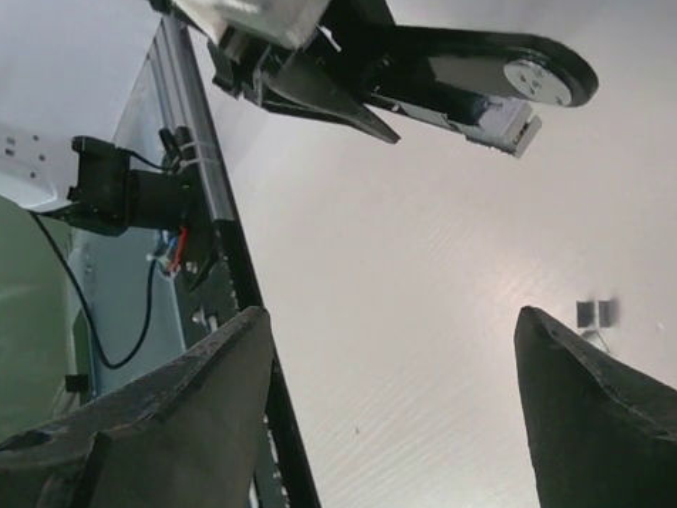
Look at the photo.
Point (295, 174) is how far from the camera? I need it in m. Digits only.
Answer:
0.53
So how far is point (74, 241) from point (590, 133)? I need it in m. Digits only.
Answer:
1.01
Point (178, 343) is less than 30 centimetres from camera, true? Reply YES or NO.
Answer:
NO
